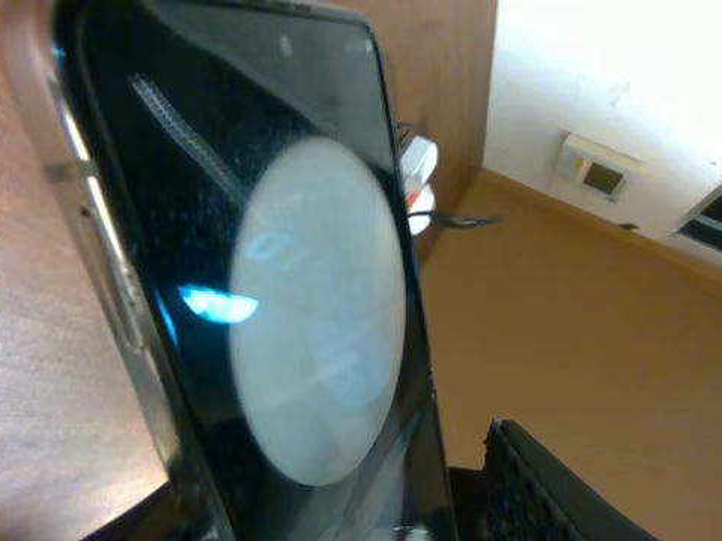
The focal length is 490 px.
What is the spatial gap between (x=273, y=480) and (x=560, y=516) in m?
0.044

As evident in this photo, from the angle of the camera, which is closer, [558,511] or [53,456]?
[558,511]

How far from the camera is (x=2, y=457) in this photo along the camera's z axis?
0.279m

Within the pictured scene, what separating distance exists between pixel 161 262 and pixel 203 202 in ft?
0.033

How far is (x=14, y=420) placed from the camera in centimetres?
27.3

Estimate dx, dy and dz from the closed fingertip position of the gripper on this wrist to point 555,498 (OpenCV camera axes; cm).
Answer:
(2.2, -0.3, -3.0)

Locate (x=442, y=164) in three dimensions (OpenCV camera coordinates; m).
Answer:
(0.125, -0.161, 0.736)

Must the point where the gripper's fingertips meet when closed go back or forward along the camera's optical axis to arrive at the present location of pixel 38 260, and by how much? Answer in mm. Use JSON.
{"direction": "forward", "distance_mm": 143}

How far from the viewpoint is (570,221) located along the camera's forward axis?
941 millimetres

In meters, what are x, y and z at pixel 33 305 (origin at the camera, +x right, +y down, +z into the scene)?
(-0.161, 0.017, 0.248)

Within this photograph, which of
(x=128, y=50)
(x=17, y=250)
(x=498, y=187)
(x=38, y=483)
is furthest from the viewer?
(x=498, y=187)

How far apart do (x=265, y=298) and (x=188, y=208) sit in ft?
0.062

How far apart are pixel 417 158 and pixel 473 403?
1.586ft

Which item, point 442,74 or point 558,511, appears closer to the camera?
point 558,511

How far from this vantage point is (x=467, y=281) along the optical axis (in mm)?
932

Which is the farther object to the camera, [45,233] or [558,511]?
[45,233]

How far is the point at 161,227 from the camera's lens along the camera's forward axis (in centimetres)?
6.4

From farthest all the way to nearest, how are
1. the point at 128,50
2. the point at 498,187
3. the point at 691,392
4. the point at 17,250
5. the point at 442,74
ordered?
1. the point at 498,187
2. the point at 691,392
3. the point at 442,74
4. the point at 17,250
5. the point at 128,50

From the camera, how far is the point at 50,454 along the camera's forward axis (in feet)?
1.019

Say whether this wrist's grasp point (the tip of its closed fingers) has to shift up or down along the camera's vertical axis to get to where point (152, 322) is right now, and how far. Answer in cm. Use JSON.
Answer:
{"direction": "up", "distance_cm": 2.7}

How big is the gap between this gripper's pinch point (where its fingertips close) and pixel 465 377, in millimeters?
814

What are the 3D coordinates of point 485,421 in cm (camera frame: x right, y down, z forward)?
(21.8, 26.5, 84.4)

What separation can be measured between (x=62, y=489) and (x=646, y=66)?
70.2 centimetres

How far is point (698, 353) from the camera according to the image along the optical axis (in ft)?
2.659

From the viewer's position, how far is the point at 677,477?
753mm

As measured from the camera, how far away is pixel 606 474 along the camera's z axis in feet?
2.552
